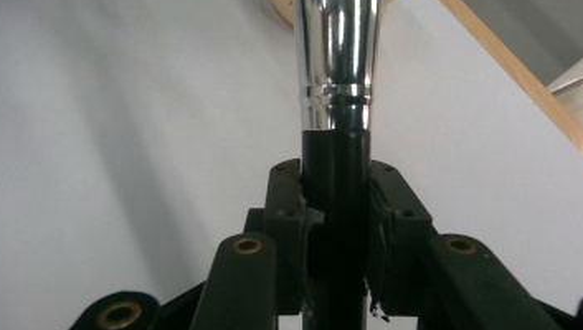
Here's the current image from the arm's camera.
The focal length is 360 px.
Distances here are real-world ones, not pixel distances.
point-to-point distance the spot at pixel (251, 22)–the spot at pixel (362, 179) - 22 cm
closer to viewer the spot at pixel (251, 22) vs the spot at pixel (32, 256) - the spot at pixel (32, 256)
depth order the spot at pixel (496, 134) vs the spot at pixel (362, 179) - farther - the spot at pixel (496, 134)
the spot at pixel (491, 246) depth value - 23 cm
